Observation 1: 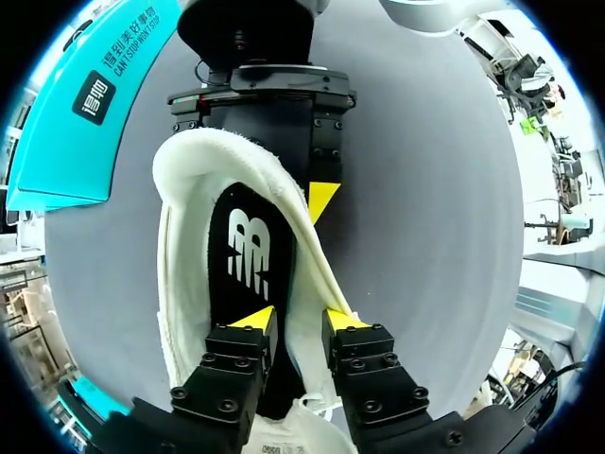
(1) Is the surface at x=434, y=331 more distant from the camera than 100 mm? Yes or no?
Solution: yes
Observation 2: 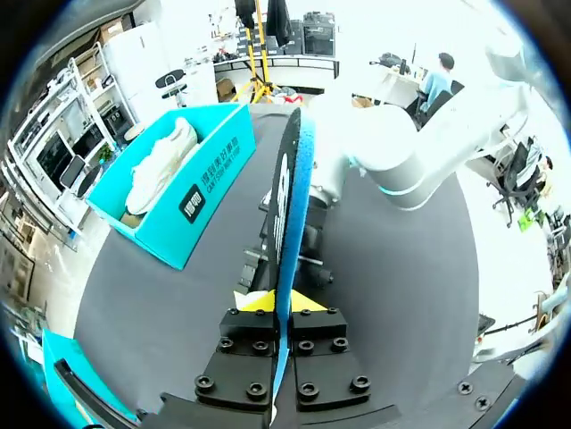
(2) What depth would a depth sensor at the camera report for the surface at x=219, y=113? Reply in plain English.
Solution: Approximately 419 mm.
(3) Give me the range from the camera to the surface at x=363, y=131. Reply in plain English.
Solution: The surface at x=363, y=131 sits about 217 mm away.
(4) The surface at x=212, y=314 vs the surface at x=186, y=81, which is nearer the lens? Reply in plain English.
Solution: Pretty sure it's the surface at x=212, y=314.
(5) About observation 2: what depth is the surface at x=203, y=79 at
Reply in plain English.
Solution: Close to 1849 mm.
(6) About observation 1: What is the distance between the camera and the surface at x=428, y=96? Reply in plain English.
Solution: Roughly 176 mm.
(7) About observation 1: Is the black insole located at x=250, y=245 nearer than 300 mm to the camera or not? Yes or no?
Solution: yes
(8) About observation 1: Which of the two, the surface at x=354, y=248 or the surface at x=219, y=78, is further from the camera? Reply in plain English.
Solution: That's the surface at x=354, y=248.
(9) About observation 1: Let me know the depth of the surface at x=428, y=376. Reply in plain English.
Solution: That's 184 mm.
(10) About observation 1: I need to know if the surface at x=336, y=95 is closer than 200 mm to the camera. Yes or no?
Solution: yes
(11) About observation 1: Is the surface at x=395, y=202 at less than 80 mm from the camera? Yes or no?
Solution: no
